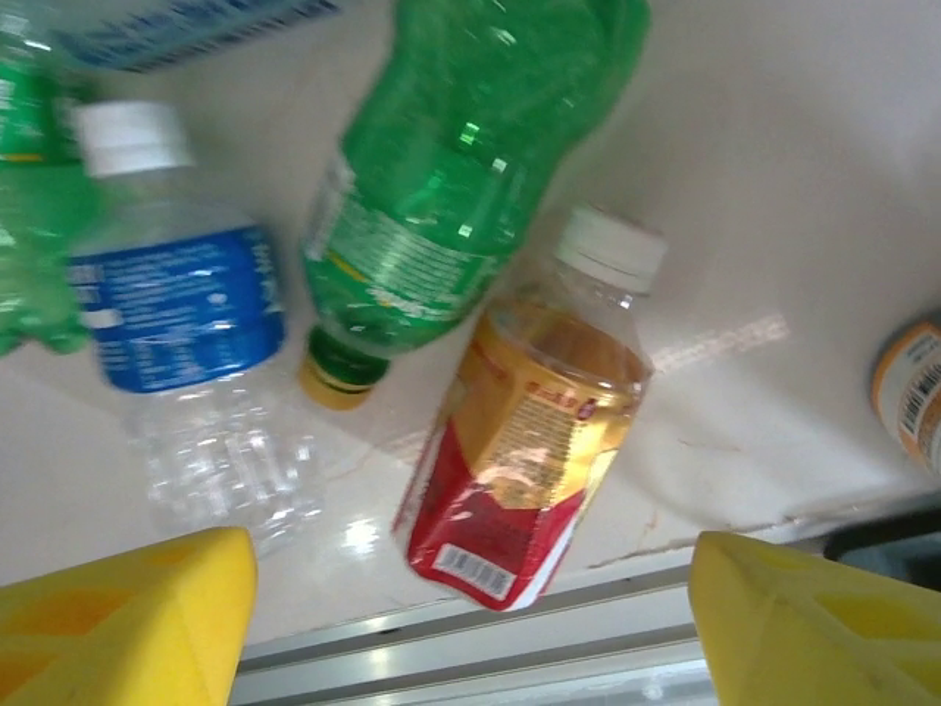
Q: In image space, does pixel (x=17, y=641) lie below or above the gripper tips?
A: Below
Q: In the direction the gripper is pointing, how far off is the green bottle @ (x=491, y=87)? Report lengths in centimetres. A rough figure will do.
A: 8 cm
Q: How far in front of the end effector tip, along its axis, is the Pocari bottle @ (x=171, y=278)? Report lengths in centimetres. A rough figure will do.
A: 10 cm
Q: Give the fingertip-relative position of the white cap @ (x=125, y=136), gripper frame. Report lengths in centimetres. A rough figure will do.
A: 11 cm left / 5 cm up / 12 cm forward
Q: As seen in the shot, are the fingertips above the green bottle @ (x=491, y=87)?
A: No
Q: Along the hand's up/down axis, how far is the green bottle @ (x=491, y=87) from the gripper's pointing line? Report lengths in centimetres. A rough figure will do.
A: 7 cm up
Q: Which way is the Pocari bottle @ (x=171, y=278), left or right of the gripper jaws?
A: Left
